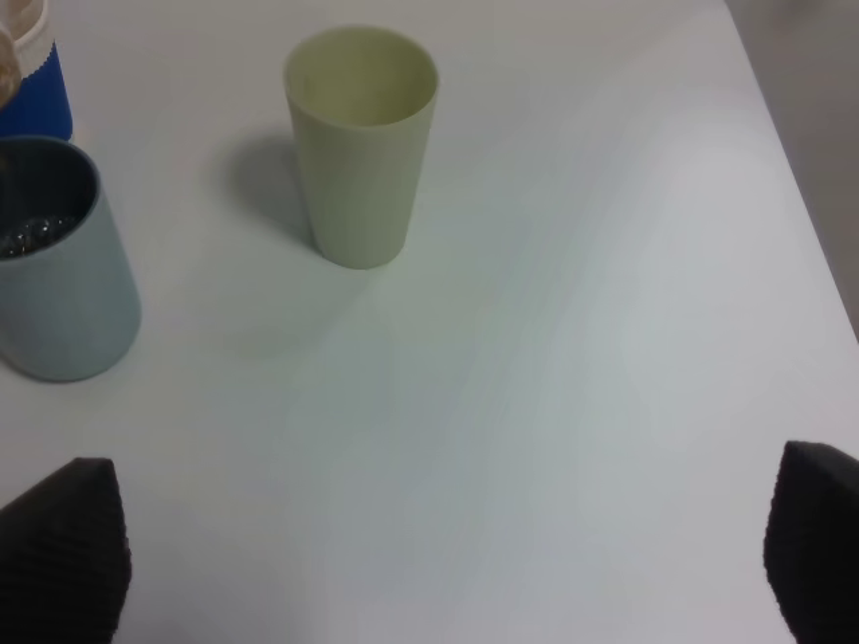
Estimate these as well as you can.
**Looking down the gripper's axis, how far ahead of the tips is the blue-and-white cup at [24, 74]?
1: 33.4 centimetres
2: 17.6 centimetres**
1

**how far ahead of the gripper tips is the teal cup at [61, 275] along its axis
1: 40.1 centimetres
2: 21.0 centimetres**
2

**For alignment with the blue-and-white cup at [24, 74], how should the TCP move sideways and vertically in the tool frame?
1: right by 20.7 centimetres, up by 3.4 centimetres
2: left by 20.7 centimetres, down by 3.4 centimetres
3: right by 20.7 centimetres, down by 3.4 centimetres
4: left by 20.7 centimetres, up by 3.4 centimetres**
4

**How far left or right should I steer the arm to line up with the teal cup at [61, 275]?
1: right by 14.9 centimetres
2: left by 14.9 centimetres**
2

